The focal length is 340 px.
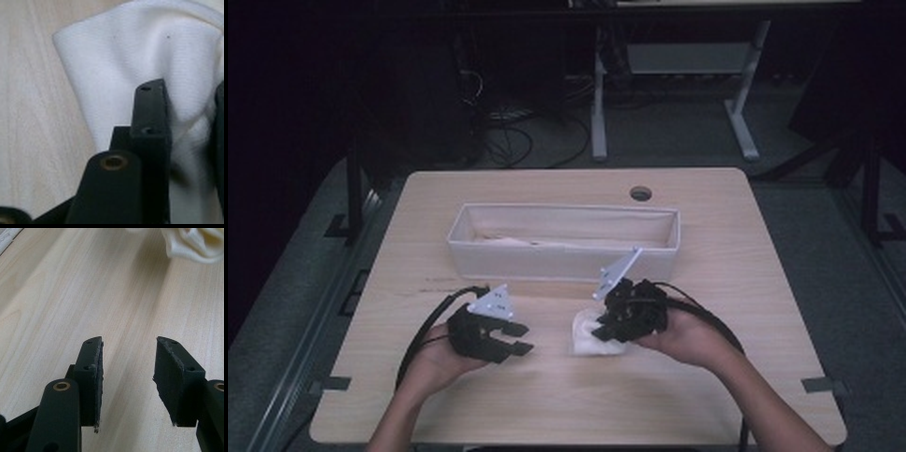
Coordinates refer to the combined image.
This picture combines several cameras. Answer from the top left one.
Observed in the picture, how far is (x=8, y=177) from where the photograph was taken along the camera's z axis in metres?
0.18

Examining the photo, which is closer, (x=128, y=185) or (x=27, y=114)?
(x=128, y=185)

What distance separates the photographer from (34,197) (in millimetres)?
180

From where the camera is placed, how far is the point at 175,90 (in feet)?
0.28

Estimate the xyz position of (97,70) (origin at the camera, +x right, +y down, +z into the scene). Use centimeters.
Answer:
(-0.4, -1.1, 9.3)

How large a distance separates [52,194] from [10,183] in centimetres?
2.3

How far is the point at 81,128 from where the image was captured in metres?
0.18

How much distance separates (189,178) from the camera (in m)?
0.09

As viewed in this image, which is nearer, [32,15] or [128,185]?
[128,185]

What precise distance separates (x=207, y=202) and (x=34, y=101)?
0.403ft

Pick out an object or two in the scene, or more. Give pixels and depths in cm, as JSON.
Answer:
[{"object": "cloth", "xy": [175, 41], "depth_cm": 8.9}]

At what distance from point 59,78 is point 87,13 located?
40 mm

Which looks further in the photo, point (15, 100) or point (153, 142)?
point (15, 100)

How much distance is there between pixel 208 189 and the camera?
8.9 centimetres

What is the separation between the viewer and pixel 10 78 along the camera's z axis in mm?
194

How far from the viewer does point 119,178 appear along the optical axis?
0.06 meters

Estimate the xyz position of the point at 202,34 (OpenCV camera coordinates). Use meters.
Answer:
(0.025, -0.021, 0.091)

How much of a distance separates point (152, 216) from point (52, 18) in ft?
0.49
